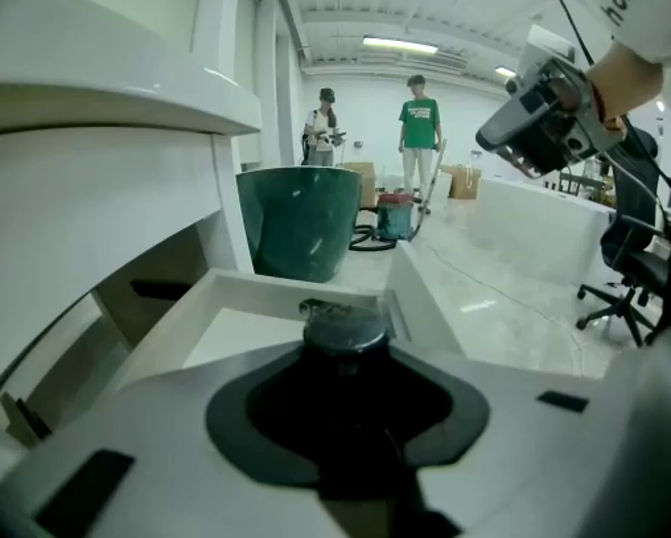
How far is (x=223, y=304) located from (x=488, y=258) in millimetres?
1810

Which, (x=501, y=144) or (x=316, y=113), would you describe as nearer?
(x=501, y=144)

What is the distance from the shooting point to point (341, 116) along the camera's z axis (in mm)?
3279

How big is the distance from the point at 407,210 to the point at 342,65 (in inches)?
132.33

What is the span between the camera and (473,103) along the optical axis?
2.939 m

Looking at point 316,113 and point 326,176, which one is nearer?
point 326,176

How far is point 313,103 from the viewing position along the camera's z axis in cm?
311.9

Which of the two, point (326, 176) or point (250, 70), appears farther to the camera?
point (250, 70)

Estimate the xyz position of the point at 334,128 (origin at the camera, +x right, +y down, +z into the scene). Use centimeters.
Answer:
(-2.4, -155.7, 189.3)

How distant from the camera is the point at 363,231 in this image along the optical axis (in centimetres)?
184.6

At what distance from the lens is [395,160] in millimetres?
3748

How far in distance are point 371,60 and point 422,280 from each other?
4.503m

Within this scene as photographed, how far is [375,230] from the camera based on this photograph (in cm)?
176.5

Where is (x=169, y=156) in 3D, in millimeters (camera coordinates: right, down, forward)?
(-142, -89, 125)

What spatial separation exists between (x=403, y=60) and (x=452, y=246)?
364.4cm

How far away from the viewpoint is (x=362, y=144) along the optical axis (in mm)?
3586

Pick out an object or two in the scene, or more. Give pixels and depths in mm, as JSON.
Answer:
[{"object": "green tub", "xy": [303, 222], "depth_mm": 766}, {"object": "round grey cap", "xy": [345, 323], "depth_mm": 103}]

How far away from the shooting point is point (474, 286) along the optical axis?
42.92 inches
